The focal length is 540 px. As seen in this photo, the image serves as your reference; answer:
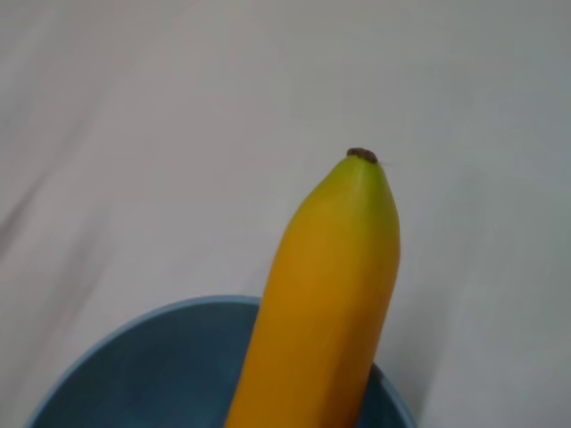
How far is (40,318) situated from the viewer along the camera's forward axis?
34.2 centimetres

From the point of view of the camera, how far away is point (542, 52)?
33.0cm

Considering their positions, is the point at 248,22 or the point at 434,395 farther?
the point at 248,22

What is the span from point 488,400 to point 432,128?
0.515 ft

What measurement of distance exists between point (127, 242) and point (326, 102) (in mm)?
160

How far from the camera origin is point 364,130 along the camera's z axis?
0.340m

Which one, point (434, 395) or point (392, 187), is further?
point (392, 187)

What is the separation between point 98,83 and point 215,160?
0.478 feet

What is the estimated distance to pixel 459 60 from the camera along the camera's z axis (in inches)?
13.55

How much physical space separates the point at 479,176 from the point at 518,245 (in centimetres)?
4.6

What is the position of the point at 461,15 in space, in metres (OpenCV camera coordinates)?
(0.113, -0.133, 0.362)

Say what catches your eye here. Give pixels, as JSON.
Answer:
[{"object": "bowl", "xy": [151, 366]}, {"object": "banana", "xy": [330, 293]}]

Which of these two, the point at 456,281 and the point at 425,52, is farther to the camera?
the point at 425,52

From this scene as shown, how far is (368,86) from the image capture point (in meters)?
0.356

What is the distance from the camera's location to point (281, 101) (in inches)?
14.63

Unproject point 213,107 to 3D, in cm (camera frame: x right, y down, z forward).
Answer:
(-5.6, -7.7, 38.8)

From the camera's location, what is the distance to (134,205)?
0.365 m

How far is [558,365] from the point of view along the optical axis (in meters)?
0.246
